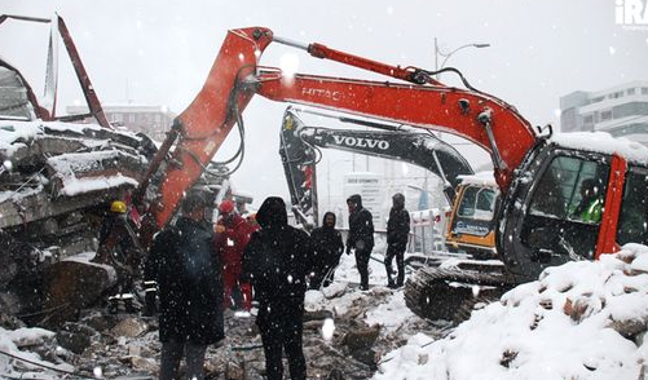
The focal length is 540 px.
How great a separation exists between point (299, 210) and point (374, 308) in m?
2.67

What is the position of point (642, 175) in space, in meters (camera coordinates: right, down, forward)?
(3.64, -0.17, 6.24)

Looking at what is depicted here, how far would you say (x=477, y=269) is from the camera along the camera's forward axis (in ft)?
27.7

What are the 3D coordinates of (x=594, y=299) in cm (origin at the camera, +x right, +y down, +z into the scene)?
(187, 76, 379)

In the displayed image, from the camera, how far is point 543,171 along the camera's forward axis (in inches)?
247

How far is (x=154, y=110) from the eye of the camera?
6960cm

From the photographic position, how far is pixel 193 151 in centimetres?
650

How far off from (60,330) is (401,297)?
4.93 metres

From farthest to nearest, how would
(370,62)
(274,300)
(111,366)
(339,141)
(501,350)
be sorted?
(339,141) → (370,62) → (111,366) → (274,300) → (501,350)

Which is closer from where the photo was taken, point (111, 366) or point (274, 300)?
point (274, 300)

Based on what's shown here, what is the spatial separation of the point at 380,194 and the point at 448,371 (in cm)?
6081

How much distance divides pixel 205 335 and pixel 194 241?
785 millimetres

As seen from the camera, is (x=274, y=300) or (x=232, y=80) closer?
(x=274, y=300)

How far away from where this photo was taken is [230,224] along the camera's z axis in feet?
27.1

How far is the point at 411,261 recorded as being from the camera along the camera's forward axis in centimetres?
1242

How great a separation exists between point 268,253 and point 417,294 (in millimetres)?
3170

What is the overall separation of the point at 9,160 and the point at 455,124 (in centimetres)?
517

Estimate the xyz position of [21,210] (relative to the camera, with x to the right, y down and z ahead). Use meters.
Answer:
(-3.45, 0.23, 6.07)

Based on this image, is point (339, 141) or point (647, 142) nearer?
point (339, 141)

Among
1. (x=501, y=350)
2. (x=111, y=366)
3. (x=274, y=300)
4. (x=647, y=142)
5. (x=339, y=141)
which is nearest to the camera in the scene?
(x=501, y=350)

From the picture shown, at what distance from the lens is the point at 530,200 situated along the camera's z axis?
20.6 feet

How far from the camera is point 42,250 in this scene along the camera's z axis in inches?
273

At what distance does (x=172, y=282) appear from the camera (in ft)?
14.7
